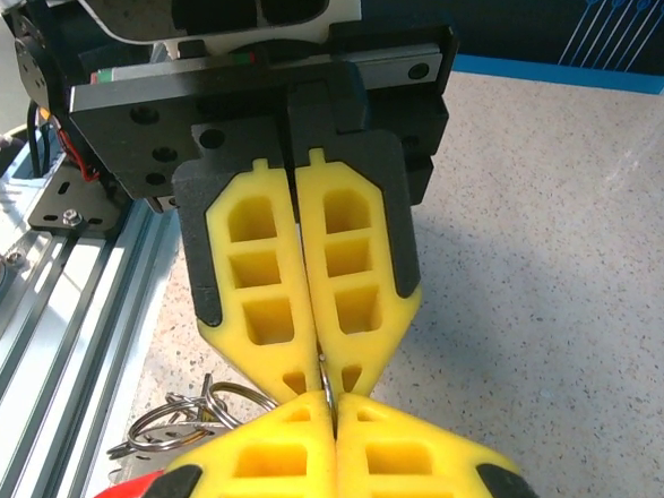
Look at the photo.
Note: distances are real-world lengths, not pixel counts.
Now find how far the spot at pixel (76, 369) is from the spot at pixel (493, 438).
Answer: Just about 27.8 cm.
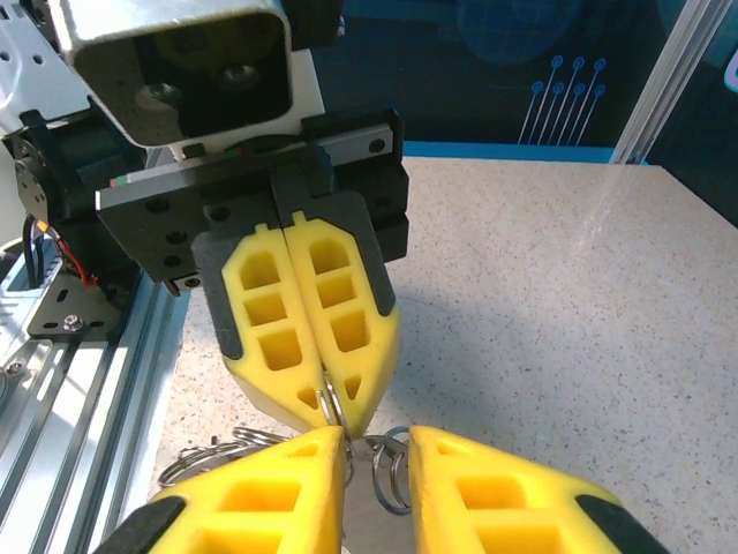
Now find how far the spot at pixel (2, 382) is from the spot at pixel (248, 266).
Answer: Just about 30.7 cm.
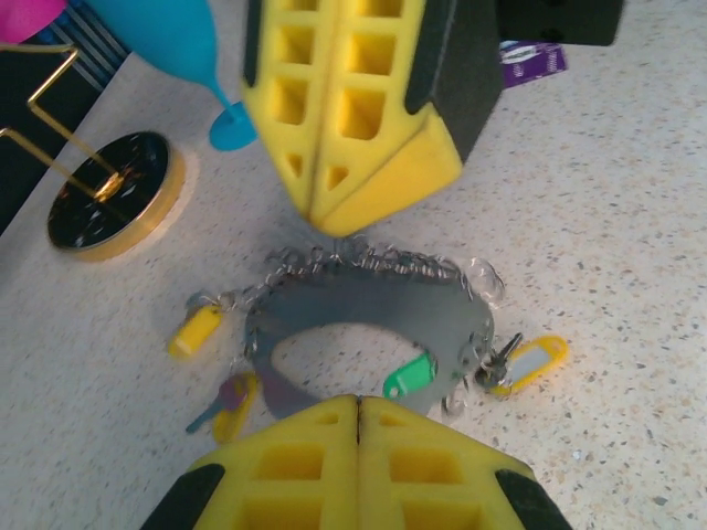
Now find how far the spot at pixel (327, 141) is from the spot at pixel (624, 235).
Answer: Just about 23.3 cm.
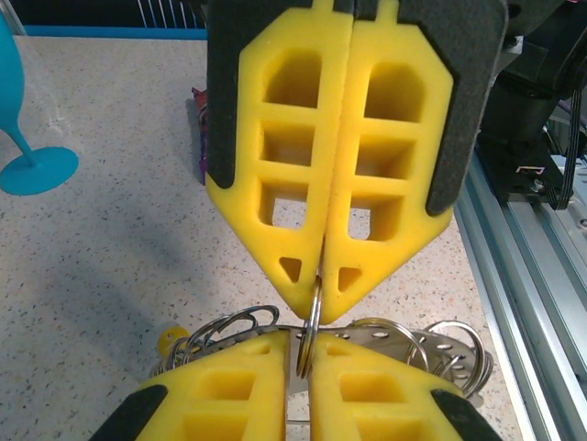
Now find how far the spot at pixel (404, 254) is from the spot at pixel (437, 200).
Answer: Just about 1.3 cm.
